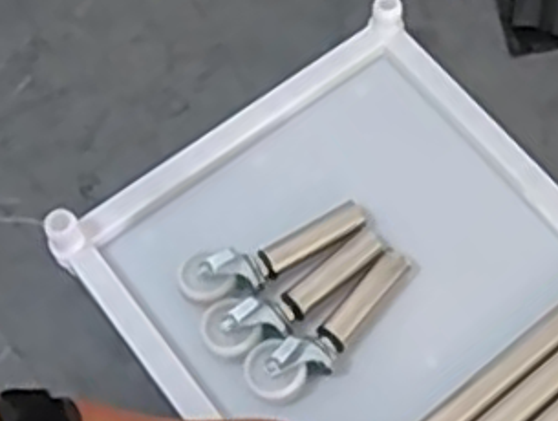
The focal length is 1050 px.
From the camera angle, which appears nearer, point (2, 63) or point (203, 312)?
point (203, 312)

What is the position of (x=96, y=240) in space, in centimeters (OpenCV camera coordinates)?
(-12.0, 1.9, 70.6)

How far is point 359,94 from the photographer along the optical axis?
2.472 feet

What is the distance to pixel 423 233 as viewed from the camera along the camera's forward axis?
71.4cm

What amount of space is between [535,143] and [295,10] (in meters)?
0.22

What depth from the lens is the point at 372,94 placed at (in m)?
0.75

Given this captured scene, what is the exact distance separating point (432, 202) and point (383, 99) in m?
0.09

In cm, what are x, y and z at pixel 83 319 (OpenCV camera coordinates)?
(-13.3, 7.4, 73.6)

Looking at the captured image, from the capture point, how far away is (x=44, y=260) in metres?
0.74

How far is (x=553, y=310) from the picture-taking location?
67.2 centimetres

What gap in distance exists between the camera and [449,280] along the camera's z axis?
699 millimetres

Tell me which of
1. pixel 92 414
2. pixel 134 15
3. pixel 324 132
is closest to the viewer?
pixel 92 414

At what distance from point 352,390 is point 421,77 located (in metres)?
0.23

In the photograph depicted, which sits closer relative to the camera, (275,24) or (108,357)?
(108,357)

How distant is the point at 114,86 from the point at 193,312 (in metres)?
0.21

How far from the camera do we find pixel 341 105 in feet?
2.46

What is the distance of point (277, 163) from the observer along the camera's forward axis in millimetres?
738

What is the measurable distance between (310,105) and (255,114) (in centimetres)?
4.1

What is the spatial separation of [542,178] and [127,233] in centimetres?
28.5

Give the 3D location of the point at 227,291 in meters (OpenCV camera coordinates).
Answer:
(-0.033, 0.052, 0.683)

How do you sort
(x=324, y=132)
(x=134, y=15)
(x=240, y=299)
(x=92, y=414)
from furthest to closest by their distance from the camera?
(x=134, y=15) > (x=324, y=132) > (x=240, y=299) > (x=92, y=414)

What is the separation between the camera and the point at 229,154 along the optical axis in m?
0.74
